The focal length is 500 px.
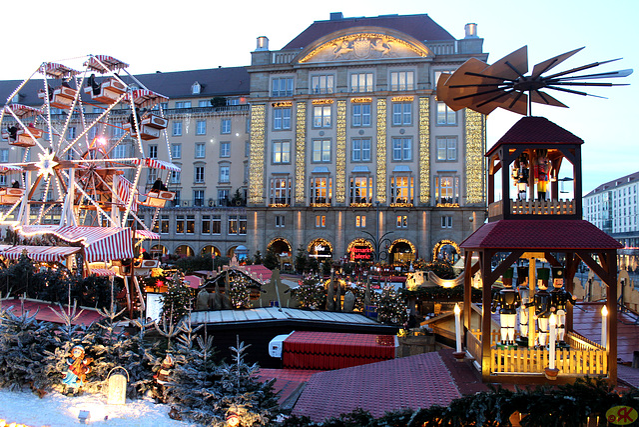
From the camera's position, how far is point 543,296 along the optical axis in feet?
25.5

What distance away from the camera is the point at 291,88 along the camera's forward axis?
162 feet

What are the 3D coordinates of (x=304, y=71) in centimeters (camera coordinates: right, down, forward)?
(-152, -1389, 4862)

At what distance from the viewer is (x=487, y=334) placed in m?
7.60

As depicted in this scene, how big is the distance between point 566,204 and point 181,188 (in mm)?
55187

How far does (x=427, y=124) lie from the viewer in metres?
46.3

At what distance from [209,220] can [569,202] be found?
51298 mm

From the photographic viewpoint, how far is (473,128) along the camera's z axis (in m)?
45.4

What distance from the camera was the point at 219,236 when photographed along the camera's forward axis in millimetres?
55812

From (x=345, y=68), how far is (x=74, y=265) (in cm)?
3276

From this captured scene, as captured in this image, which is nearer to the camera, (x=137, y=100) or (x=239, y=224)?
(x=137, y=100)

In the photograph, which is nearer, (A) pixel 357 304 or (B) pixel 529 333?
(B) pixel 529 333

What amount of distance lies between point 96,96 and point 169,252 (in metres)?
33.7

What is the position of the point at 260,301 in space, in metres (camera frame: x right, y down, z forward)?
(-2.07, 3.06, 17.28)

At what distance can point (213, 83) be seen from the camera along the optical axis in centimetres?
6297

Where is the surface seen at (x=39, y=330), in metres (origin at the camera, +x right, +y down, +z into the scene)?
(-5.36, 2.23, 9.49)

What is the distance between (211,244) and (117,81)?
32.3 metres

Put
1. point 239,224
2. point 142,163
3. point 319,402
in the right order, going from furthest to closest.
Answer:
point 239,224 → point 142,163 → point 319,402

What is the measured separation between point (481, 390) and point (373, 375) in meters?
2.10

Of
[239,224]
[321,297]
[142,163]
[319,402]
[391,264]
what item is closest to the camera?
[319,402]

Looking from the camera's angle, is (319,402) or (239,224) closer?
(319,402)

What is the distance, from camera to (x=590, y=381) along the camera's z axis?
636 cm

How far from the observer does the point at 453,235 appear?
45469 millimetres
